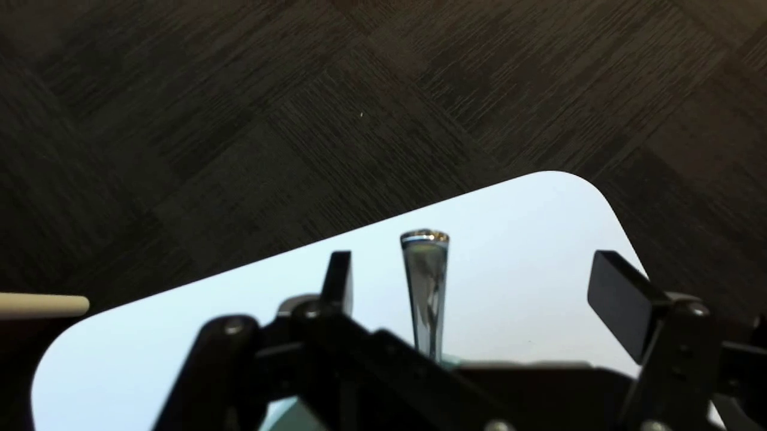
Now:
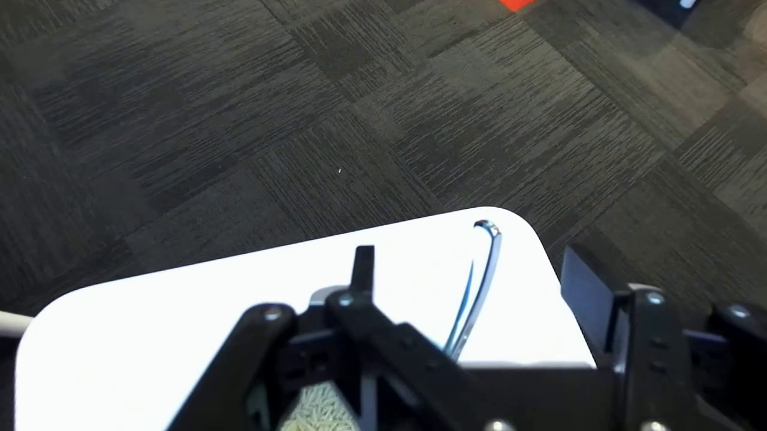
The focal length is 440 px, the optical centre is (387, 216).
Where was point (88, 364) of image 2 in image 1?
[108, 405]
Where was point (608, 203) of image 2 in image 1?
[661, 119]
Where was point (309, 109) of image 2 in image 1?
[321, 49]
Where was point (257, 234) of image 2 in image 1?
[284, 192]
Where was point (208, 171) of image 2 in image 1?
[224, 130]
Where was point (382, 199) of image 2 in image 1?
[409, 141]
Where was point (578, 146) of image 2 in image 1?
[625, 56]
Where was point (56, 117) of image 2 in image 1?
[62, 89]
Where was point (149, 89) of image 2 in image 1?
[150, 47]
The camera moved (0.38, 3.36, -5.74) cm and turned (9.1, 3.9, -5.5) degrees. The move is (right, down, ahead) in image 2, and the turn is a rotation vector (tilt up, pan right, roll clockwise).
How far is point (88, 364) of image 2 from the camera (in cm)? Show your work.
Same point in image 1: (108, 405)
Lens distortion: small
Without the rotation = (108, 405) rotated by (-9.1, -3.9, 5.5) degrees = (14, 473)
Shift in y = 473 − 364 = 109 px
Pixels from centre = 473 − 216 = 257 px
Depth = (focal length × move down − pixels from centre × move ahead) / shift = (440 × 3.36 − 257 × (-5.74)) / 109 = (1478.4 − (-1475.18)) / 109 = 2953.58 / 109 = 27.1 cm
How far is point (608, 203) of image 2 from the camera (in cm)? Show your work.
Same point in image 1: (661, 119)
Lens distortion: small
Without the rotation = (661, 119) rotated by (-9.1, -3.9, 5.5) degrees = (621, 216)
Shift in x = 621 − 608 = 13 px
Pixels from centre = 621 − 387 = 234 px
Depth = (focal length × move right − pixels from centre × move ahead) / shift = (440 × 0.38 − 234 × (-5.74)) / 13 = (167.2 − (-1343.16)) / 13 = 1510.36 / 13 = 116.2 cm
